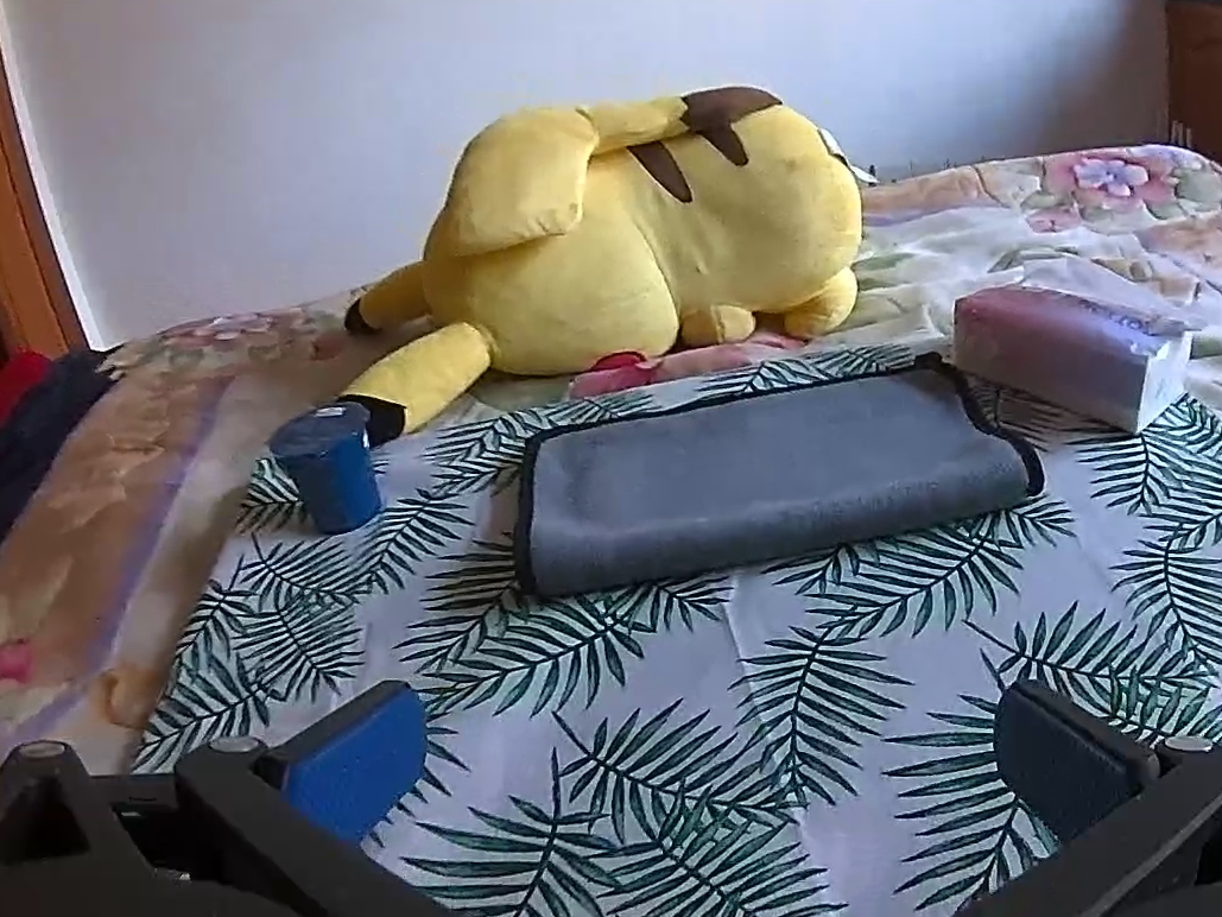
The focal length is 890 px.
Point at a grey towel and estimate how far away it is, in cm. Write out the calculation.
Pixel: (768, 476)
Edge pixels: (515, 526), (1009, 428)
Apparent size = √((1009 - 515)² + (526 - 428)²) = 504 px
Real size ≈ 29.9 cm
Depth = focal length × real size / apparent size = 890 × 29.9 / 504 = 52.8 cm
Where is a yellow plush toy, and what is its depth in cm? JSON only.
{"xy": [637, 232], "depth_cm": 71.0}
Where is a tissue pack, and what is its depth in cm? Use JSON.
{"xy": [1070, 351], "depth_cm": 54.9}
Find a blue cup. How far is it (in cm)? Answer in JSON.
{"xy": [331, 463], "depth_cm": 51.3}
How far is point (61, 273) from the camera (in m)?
1.474
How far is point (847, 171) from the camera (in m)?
0.737
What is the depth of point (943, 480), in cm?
47.4
